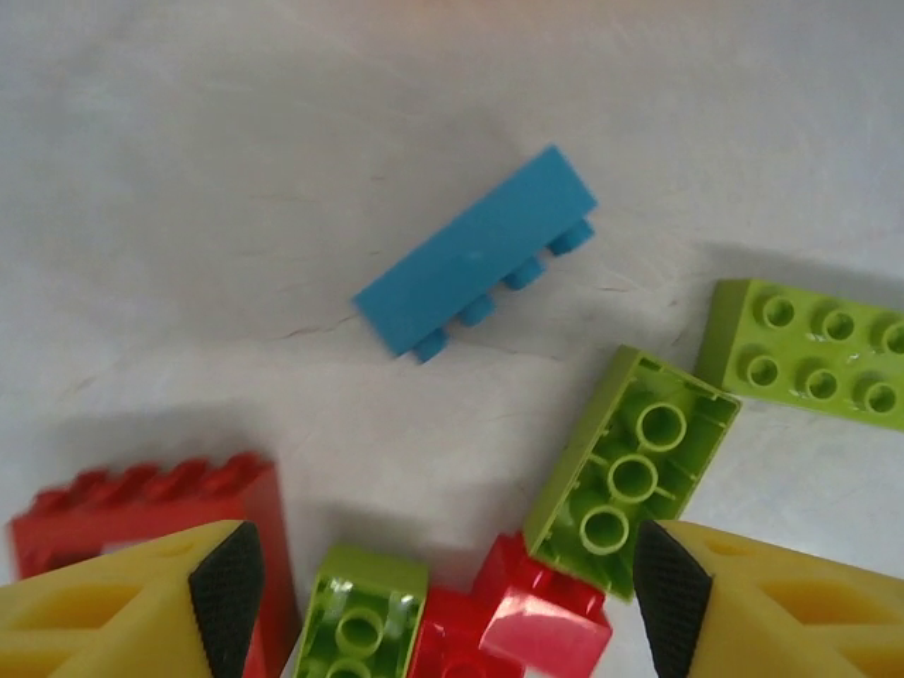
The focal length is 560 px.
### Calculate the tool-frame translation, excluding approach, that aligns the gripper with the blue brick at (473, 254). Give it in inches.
right: 0.3 in and up: 1.3 in

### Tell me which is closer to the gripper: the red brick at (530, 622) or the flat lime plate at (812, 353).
the red brick

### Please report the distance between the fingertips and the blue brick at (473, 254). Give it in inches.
2.8 in

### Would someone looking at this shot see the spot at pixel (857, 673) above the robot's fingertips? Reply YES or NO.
NO

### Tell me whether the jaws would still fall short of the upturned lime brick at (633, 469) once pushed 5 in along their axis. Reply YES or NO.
NO

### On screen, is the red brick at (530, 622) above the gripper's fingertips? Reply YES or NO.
NO

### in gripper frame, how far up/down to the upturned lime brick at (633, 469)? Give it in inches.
down: 1.0 in

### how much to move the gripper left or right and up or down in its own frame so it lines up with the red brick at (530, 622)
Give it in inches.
right: 0.9 in and down: 2.2 in

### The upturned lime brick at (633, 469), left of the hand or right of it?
right

